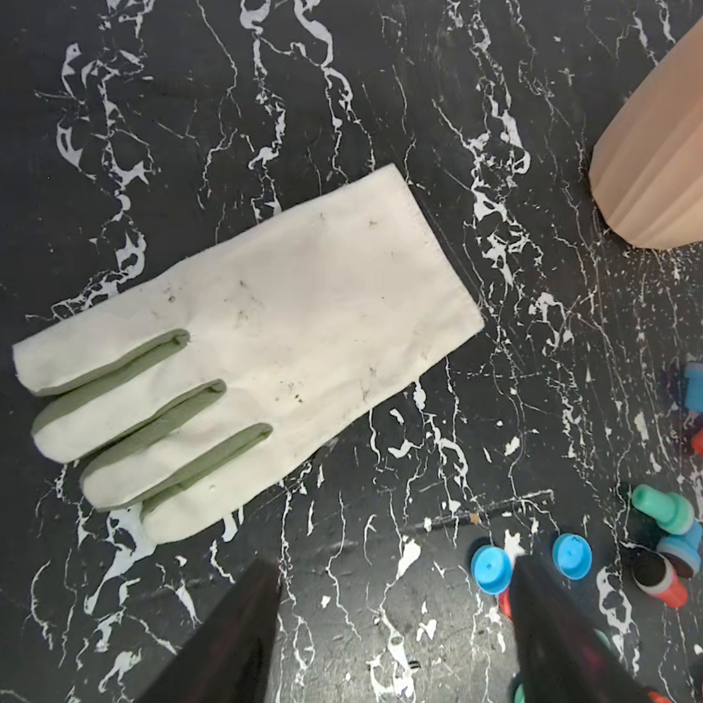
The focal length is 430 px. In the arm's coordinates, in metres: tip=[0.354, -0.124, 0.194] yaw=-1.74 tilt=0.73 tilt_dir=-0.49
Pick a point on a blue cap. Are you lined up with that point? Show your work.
Blue cap: at (490, 560)
Where the gripper would land, going straight down: (322, 491)
Gap right in the image ≈ 0.111 m
Gap up in the image ≈ -0.044 m
Image right, in the arm's axes = (cos(yaw), sin(yaw)) = (cos(-1.74), sin(-1.74)) = (-0.168, -0.986)
Image up, in the arm's axes = (-sin(yaw), cos(yaw)) = (0.986, -0.168)
Move = gap right × image right + gap up × image up = 0.111 × (-0.168, -0.986) + (-0.044) × (0.986, -0.168) = (-0.062, -0.102) m
Goal = tip + move = (0.354, -0.124) + (-0.062, -0.102) = (0.292, -0.226) m
Distance to move = √((-0.062)² + (-0.102)²) = 0.119 m
Lined up (within 0.02 m)? 0.119 ≥ 0.02, so no
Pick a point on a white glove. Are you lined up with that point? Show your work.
White glove: at (287, 327)
Where the gripper would land, going straight down: (322, 491)
Gap right in the image ≈ -0.025 m
Gap up in the image ≈ 0.093 m
Image right, in the arm's axes = (cos(yaw), sin(yaw)) = (cos(-1.74), sin(-1.74)) = (-0.168, -0.986)
Image up, in the arm's axes = (-sin(yaw), cos(yaw)) = (0.986, -0.168)
Move = gap right × image right + gap up × image up = -0.025 × (-0.168, -0.986) + 0.093 × (0.986, -0.168) = (0.096, 0.009) m
Goal = tip + move = (0.354, -0.124) + (0.096, 0.009) = (0.450, -0.115) m
Distance to move = √(0.096² + 0.009²) = 0.096 m
Lined up (within 0.02 m)? 0.096 ≥ 0.02, so no
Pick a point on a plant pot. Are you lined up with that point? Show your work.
Plant pot: at (681, 182)
Where the gripper would land, going straight down: (322, 491)
Gap right in the image ≈ 0.211 m
Gap up in the image ≈ 0.177 m
Image right, in the arm's axes = (cos(yaw), sin(yaw)) = (cos(-1.74), sin(-1.74)) = (-0.168, -0.986)
Image up, in the arm's axes = (-sin(yaw), cos(yaw)) = (0.986, -0.168)
Move = gap right × image right + gap up × image up = 0.211 × (-0.168, -0.986) + 0.177 × (0.986, -0.168) = (0.139, -0.238) m
Goal = tip + move = (0.354, -0.124) + (0.139, -0.238) = (0.493, -0.362) m
Distance to move = √(0.139² + (-0.238)²) = 0.276 m
Lined up (within 0.02 m)? 0.276 ≥ 0.02, so no
